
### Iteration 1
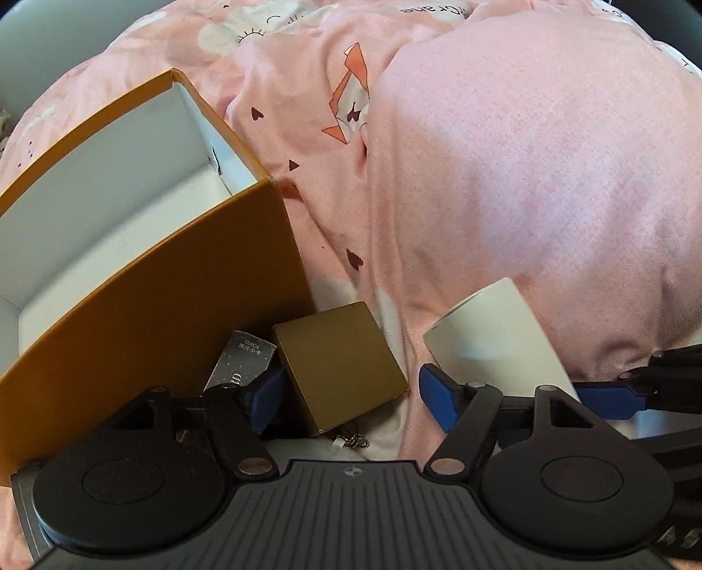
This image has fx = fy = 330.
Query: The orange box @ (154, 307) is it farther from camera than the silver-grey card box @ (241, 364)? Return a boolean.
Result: false
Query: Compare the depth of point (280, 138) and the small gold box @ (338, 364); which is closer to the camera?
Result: the small gold box @ (338, 364)

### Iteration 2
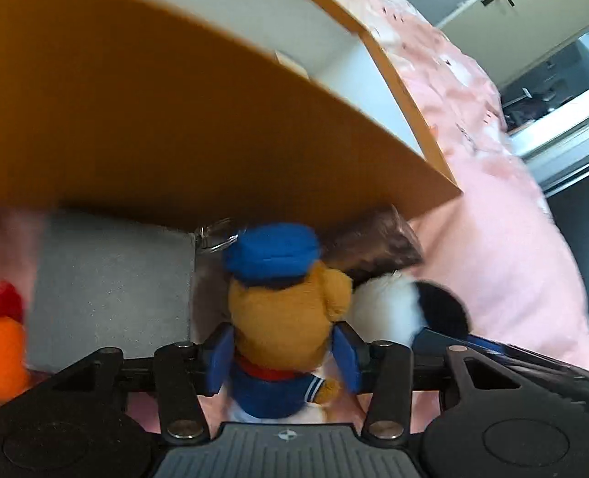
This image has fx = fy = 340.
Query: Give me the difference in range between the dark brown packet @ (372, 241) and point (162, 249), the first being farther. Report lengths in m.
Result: 0.068 m
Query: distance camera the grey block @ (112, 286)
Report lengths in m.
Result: 0.126 m
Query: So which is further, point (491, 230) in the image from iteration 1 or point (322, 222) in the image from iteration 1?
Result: point (322, 222) in the image from iteration 1
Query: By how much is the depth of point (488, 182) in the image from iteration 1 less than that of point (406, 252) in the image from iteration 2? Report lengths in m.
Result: 0.102 m
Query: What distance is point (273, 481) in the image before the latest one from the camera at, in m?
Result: 0.056 m
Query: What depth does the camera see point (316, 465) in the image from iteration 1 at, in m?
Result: 0.062 m
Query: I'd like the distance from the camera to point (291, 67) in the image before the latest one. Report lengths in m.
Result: 0.250 m
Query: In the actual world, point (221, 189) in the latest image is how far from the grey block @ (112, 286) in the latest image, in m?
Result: 0.068 m
